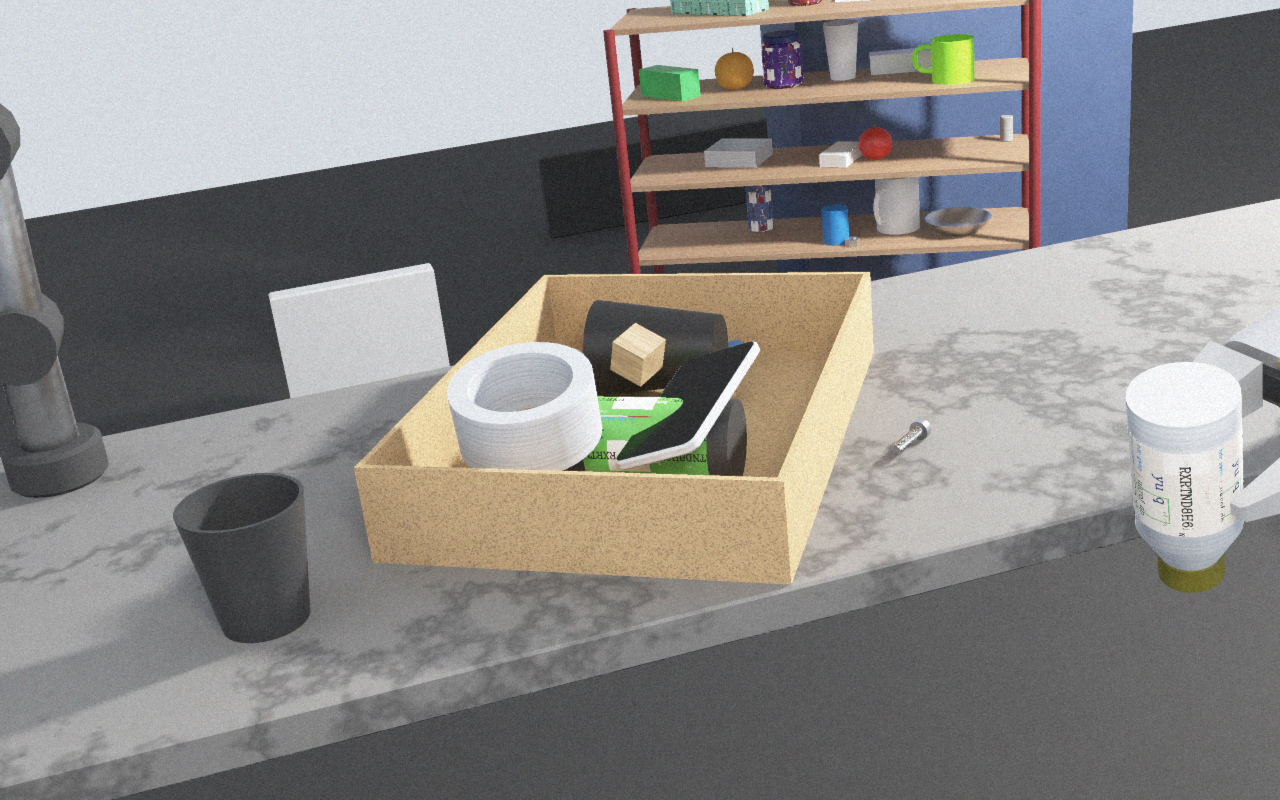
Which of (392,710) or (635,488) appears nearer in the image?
(392,710)

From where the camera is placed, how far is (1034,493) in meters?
1.039

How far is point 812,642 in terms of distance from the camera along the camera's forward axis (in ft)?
7.259

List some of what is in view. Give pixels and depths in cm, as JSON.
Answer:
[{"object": "block", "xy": [637, 354], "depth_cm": 117.2}, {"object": "bolt", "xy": [915, 433], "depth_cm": 112.6}]

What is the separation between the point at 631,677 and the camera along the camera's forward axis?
2.177 metres

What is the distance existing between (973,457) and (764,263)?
2804 millimetres

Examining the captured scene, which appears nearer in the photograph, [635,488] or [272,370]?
[635,488]

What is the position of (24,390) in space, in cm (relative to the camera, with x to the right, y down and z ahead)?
(-49.2, -0.8, 118.5)

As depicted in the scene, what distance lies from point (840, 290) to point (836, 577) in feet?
1.279

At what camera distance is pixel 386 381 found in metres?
1.367

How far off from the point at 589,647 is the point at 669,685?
1.250 metres

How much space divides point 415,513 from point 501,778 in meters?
1.061

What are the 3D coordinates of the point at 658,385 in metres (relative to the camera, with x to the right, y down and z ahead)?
(0.015, -0.012, 1.237)

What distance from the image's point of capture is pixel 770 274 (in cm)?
130.2

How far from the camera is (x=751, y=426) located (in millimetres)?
1185

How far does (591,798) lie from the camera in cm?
193.0

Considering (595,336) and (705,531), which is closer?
(705,531)

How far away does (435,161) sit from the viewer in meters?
5.323
